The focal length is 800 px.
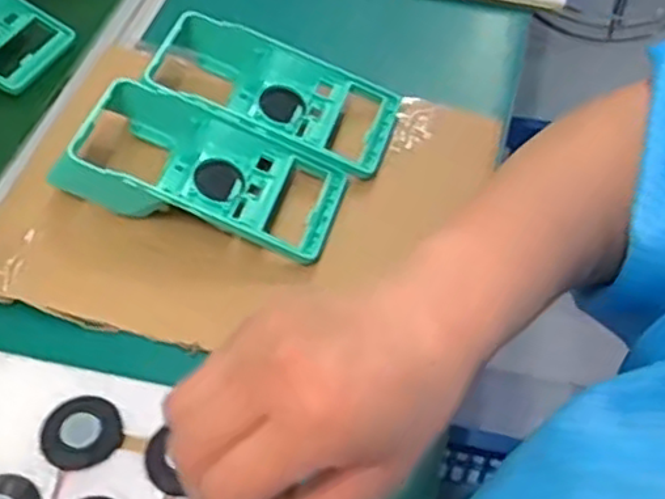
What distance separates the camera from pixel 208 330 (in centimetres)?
48.9

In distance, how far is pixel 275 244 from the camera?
1.682 ft

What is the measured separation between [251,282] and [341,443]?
0.854 feet

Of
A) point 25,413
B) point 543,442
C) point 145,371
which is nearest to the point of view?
point 543,442

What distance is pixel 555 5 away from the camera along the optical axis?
69.5 cm

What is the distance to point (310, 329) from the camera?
281 mm

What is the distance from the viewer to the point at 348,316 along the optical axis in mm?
291

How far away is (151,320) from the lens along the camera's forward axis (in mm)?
494

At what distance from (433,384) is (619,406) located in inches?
2.73

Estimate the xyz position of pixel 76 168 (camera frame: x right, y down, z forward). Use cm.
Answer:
(-16.3, -5.2, 50.2)

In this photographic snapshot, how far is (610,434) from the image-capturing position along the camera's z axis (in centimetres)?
28.9

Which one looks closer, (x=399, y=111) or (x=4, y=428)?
(x=4, y=428)

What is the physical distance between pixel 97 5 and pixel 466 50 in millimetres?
355

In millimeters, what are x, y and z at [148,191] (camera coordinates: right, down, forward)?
(-117, -37, 504)

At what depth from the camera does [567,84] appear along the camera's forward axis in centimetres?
198.4

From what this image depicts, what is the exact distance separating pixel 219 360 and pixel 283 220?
257 millimetres

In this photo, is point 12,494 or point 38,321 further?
point 38,321

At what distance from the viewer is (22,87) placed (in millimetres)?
643

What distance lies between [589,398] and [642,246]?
0.073 m

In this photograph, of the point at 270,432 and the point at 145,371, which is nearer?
the point at 270,432

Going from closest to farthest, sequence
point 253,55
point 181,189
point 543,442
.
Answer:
point 543,442 → point 181,189 → point 253,55

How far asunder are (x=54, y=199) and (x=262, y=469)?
364 mm

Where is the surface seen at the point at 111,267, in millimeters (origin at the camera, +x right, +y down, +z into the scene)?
(-145, 12, 520)
